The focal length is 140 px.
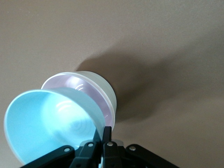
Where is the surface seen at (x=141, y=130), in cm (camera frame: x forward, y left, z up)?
(23.1, -5.0, -8.0)

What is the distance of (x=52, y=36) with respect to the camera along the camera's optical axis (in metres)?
0.220

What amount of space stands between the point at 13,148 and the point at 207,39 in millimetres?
263

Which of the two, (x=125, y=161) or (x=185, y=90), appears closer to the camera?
(x=125, y=161)

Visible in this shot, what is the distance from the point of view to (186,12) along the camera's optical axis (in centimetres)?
15.5

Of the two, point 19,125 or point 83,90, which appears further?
point 83,90

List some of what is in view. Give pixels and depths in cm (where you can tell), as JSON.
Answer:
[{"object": "white bowl", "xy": [105, 91], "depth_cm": 19.5}, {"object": "blue bowl", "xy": [49, 122], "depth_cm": 19.1}, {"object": "pink bowl", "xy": [75, 86]}]

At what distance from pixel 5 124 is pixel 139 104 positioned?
0.175 m

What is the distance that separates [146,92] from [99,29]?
11.6cm

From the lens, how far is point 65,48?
0.221 meters

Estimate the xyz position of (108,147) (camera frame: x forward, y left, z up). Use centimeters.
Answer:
(11.2, 0.3, -5.2)

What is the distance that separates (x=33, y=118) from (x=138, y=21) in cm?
18.7

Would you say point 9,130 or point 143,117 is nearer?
point 9,130

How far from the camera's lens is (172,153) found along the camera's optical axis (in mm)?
228

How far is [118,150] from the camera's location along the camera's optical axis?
0.110 m

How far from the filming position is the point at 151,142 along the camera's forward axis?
23.5cm

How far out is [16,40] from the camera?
0.243 meters

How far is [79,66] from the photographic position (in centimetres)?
22.3
